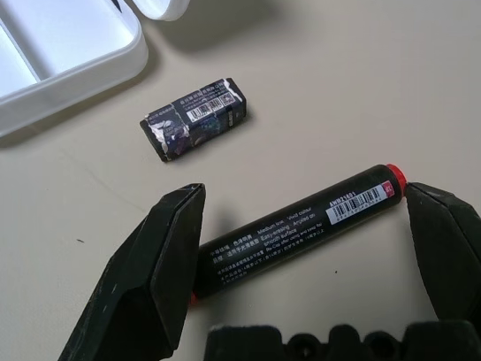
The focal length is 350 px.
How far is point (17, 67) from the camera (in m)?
0.147
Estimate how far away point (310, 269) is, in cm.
13.3
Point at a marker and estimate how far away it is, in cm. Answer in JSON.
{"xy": [296, 226], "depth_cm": 13.0}
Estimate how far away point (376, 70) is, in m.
0.167
